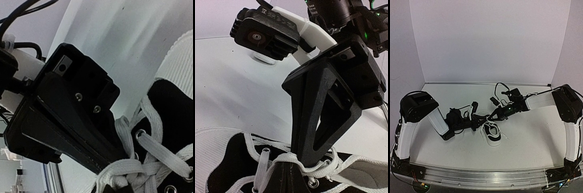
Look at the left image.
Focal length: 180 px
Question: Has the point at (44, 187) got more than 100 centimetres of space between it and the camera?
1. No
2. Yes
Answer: 1.

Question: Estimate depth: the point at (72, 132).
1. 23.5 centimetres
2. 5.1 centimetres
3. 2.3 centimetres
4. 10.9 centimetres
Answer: 4.

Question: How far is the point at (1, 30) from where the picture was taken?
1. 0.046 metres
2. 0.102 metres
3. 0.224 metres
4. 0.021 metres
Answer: 2.

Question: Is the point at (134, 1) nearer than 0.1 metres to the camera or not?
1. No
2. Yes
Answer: 1.

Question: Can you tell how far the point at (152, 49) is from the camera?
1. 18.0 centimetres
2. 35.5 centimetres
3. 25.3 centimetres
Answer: 1.

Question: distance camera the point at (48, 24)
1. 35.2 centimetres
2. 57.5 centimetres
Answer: 2.

